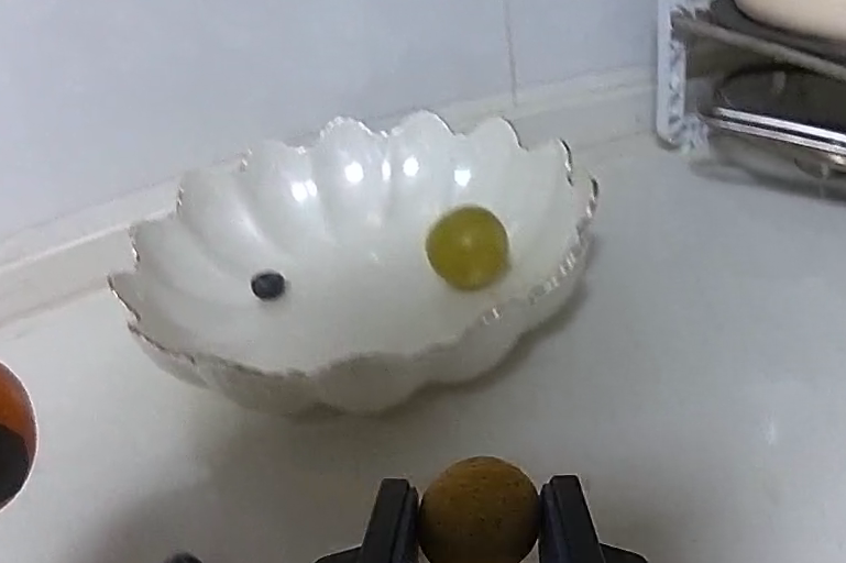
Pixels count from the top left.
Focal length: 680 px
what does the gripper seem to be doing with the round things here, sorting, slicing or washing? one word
sorting

Width of the green grape near (465, 249) please.
5.0cm

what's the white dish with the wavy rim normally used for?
it's normally used for holding or serving food like fruit.

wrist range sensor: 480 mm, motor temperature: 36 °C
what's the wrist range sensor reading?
480 mm

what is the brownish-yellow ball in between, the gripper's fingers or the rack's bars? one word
fingers

How much is the distance from the small brownish-yellow fruit near (480, 518) to the white scalloped bowl near (205, 230)?
38.4cm

